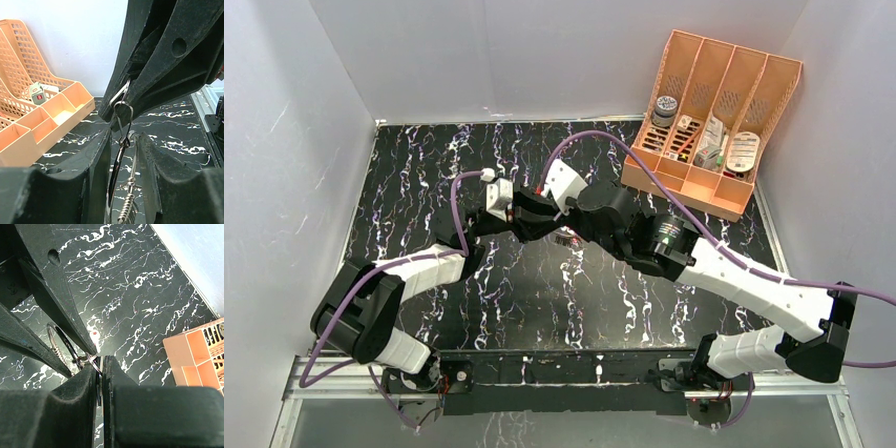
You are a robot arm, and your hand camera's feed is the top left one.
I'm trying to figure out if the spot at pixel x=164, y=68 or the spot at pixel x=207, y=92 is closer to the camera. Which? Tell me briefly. Should be the spot at pixel x=164, y=68.
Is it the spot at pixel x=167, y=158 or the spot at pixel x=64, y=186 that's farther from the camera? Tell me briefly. The farther one is the spot at pixel x=167, y=158.
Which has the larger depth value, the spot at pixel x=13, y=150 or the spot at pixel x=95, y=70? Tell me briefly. The spot at pixel x=95, y=70 sits farther back.
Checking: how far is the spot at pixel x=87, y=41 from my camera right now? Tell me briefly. Depth: 26.6 inches.
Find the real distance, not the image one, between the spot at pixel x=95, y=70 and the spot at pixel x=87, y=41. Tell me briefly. approx 4.2 inches
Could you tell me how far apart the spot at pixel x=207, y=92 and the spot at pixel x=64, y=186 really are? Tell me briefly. About 29.4 inches apart.
